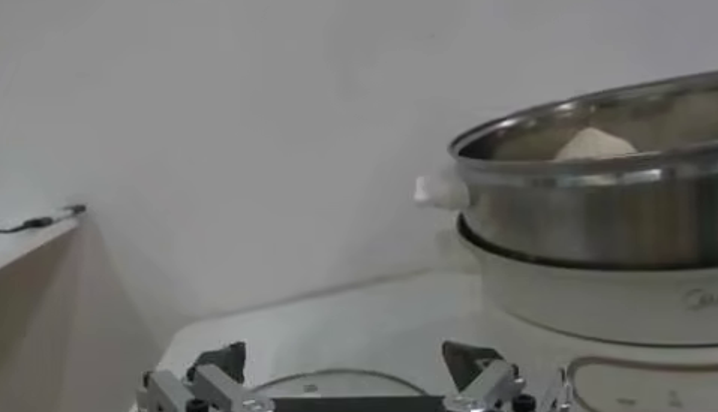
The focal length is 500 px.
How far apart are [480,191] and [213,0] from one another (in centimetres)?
47.5

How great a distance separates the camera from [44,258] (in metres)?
0.73

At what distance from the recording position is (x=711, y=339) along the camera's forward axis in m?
0.31

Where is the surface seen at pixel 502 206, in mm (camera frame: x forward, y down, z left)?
(369, 1, -103)

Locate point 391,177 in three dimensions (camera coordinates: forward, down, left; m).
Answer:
(0.728, -0.040, -0.046)

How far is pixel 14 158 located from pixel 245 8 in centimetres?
40.7

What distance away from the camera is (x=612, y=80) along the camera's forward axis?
2.328 feet

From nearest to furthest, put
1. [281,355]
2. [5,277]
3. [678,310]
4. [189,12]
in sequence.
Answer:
[678,310], [281,355], [189,12], [5,277]

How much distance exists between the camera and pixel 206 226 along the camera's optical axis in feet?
2.40

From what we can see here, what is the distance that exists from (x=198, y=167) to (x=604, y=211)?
555 mm

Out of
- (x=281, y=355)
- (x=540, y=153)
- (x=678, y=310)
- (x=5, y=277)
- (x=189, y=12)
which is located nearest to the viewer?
(x=678, y=310)

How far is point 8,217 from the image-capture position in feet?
2.34

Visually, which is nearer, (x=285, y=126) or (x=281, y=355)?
(x=281, y=355)

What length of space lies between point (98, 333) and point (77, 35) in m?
0.46

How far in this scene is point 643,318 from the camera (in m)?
0.32

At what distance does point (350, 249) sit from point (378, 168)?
0.13m

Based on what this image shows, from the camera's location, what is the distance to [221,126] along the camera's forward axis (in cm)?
69.9

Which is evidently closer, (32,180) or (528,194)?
(528,194)

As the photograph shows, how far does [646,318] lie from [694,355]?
0.113 feet

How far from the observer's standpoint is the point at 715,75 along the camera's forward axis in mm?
495

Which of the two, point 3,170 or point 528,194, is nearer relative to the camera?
point 528,194

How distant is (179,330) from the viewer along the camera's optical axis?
0.73m

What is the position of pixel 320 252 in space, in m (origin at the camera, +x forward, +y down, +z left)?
(0.748, 0.071, 0.061)
